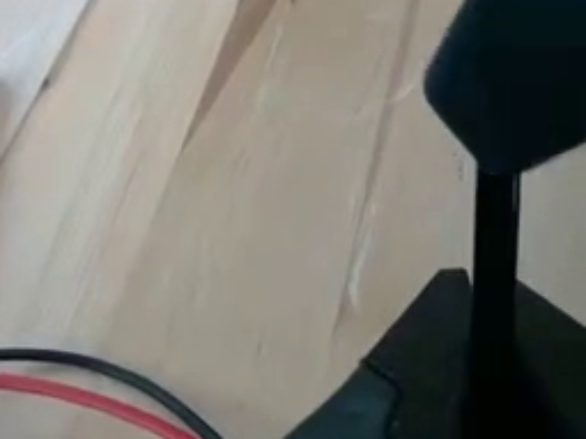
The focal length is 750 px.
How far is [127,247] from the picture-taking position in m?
0.170

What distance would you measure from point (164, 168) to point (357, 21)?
6.0 cm

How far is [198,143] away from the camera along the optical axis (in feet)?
0.590

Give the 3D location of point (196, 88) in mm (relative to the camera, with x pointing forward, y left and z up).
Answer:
(190, 23, 33)

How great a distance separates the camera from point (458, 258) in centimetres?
14.7

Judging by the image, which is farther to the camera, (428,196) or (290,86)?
(290,86)

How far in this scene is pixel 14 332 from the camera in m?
0.166

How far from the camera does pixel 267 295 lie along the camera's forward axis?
0.507 feet

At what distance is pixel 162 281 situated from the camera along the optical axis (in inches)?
6.43

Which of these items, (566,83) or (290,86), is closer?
(566,83)

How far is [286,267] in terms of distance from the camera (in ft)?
0.514

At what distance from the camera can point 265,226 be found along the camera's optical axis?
163mm

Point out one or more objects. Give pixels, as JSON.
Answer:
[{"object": "thin dark strip", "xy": [495, 244]}]

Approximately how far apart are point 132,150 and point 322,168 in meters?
0.048

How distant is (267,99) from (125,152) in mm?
36

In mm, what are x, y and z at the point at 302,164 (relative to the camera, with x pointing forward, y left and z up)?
(169, -2, 13)

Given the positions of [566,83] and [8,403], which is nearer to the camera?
[566,83]

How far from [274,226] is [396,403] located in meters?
0.098
